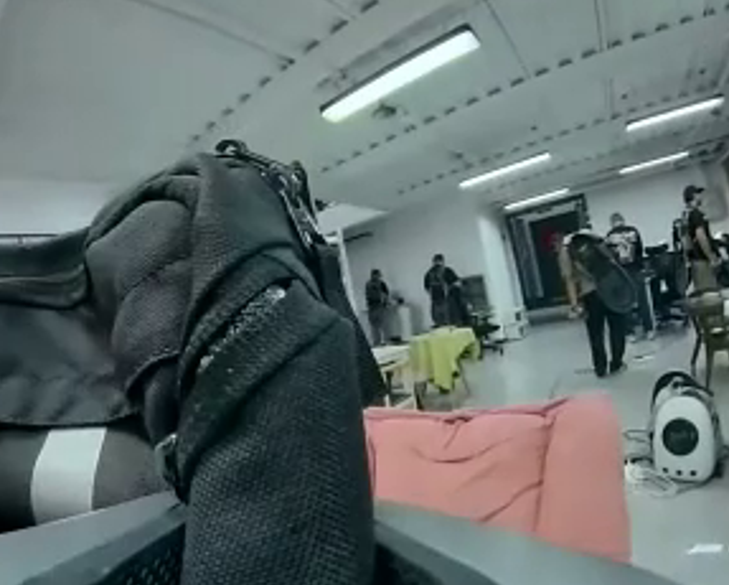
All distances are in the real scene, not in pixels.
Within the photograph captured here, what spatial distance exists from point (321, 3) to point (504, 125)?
314.6 centimetres

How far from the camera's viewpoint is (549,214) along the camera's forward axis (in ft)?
22.41

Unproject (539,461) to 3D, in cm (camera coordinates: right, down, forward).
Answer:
(34.2, 31.1, 69.6)

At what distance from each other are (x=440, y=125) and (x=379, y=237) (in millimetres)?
2662

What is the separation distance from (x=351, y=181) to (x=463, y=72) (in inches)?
93.32

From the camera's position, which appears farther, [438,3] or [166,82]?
[166,82]

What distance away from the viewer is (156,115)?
8.696ft

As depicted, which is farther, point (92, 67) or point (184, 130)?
point (184, 130)

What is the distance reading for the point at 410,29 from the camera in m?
2.47

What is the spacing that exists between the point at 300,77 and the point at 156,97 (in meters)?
1.10

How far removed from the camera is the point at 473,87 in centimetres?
353.9

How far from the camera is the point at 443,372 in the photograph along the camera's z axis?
3.51m

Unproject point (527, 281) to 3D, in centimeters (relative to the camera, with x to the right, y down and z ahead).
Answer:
(289.8, -21.0, 691.5)

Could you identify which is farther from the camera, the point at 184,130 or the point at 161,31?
the point at 184,130

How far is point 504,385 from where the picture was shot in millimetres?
4054

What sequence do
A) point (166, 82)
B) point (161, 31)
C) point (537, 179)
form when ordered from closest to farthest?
1. point (161, 31)
2. point (166, 82)
3. point (537, 179)

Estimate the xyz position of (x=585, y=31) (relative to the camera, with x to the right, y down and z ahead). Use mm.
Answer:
(1934, -2123, 2823)

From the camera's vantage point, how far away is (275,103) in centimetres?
273.6

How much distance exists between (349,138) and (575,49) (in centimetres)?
235.4

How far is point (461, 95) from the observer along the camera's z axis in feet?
11.96

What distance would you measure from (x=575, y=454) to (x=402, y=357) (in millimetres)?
2224

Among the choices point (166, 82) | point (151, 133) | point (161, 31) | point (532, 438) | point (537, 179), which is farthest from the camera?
point (537, 179)

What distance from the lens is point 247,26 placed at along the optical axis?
2067mm
